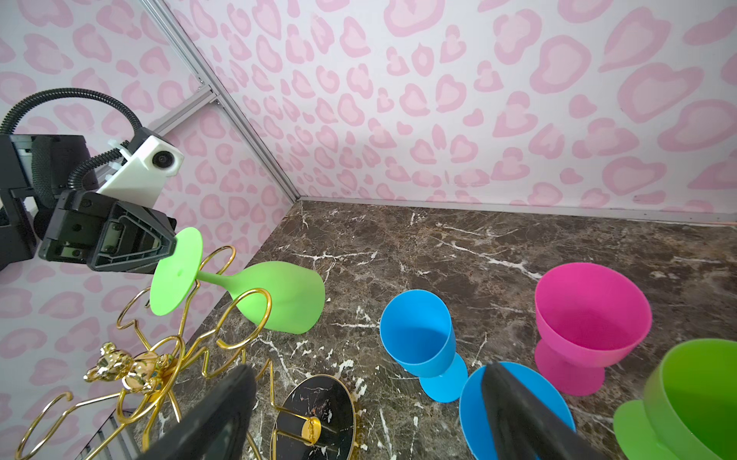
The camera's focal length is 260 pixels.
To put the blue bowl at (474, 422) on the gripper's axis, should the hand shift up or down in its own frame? down
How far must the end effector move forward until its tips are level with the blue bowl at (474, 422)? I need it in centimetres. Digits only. 7.1
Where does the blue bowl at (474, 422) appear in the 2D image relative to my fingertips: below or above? below
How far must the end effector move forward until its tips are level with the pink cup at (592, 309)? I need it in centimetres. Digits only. 15.1
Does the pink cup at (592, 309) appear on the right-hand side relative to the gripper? yes
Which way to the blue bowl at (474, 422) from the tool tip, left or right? right
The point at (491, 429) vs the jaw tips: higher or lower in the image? lower
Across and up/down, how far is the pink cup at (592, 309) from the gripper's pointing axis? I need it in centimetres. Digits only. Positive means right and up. 24.9, -11.0
